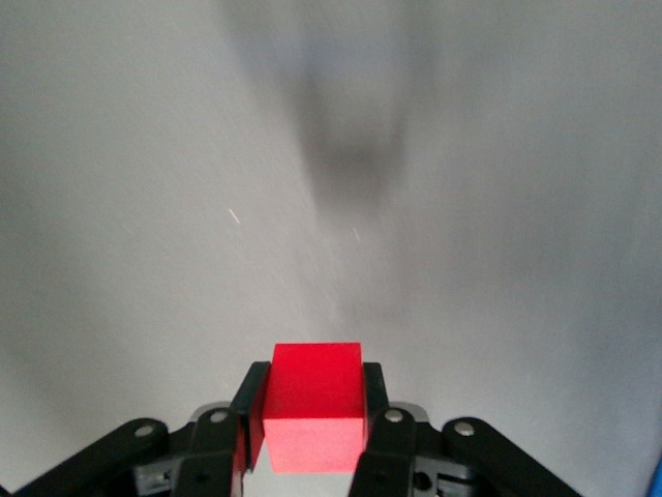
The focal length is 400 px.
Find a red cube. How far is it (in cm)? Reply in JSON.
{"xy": [313, 414], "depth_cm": 12.6}
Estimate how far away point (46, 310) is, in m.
0.262
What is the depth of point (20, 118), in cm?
19.7
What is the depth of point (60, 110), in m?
0.195
